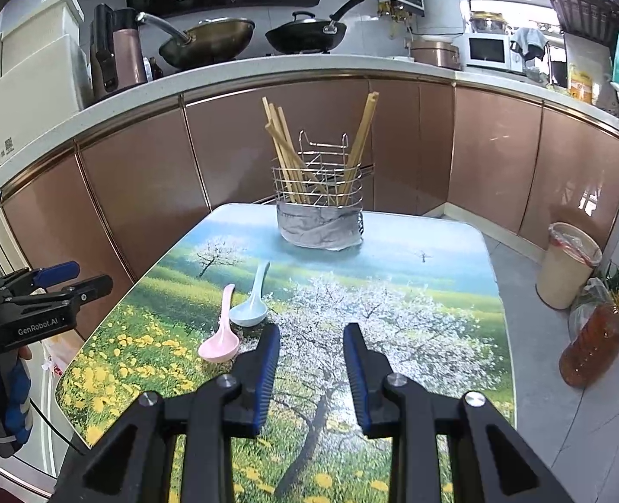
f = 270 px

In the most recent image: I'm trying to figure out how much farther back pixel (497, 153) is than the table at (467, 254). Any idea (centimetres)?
53.3 cm.

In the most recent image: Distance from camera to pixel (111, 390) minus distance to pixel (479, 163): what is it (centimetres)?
-78.2 cm.

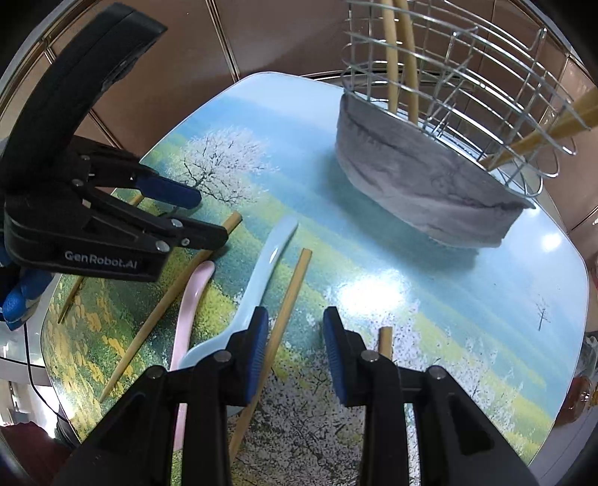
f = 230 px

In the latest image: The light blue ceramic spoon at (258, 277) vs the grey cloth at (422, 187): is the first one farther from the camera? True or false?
True.

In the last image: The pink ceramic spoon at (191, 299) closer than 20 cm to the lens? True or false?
True.

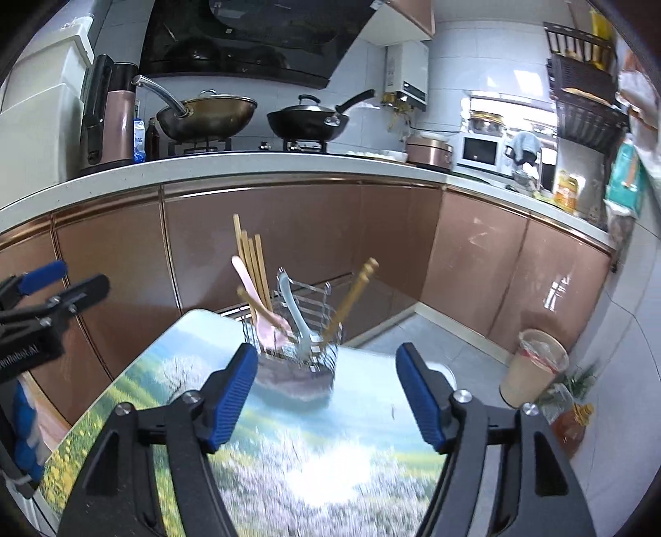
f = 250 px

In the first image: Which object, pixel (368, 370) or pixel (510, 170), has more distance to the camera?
Pixel (510, 170).

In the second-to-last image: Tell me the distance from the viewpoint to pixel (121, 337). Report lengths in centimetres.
15.3 cm.

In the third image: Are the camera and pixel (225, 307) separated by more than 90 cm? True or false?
False.

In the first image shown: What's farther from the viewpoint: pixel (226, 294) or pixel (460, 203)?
Pixel (460, 203).

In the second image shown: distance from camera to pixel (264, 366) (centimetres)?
13.6 cm.

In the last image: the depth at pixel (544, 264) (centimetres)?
77.6 cm.

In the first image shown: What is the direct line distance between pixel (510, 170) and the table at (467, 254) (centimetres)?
89.5 cm.

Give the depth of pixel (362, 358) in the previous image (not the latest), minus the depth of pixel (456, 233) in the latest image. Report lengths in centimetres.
-102.1 cm.

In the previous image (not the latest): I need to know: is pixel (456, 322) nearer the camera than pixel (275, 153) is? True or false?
True.

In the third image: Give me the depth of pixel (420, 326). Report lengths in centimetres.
130.8 cm.

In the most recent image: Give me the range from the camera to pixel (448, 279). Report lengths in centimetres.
119.8 cm.

